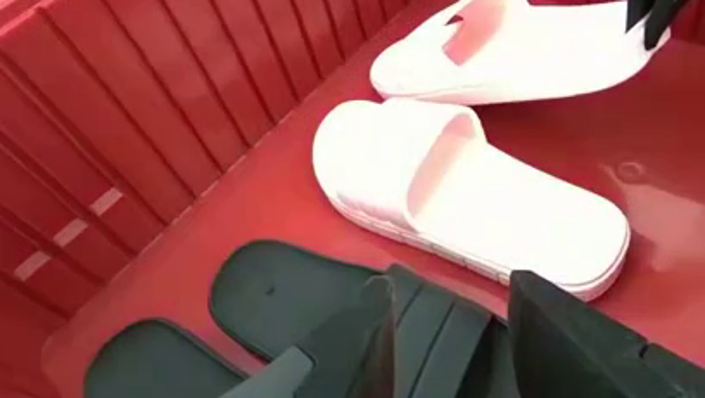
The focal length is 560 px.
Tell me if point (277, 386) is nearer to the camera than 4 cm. no
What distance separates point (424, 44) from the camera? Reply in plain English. Point (424, 44) is at a depth of 46.6 cm.
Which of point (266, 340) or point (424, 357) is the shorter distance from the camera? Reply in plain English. Between point (266, 340) and point (424, 357), the one more in the foreground is point (424, 357).
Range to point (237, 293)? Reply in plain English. The distance between the lens and point (237, 293) is 38.1 cm.
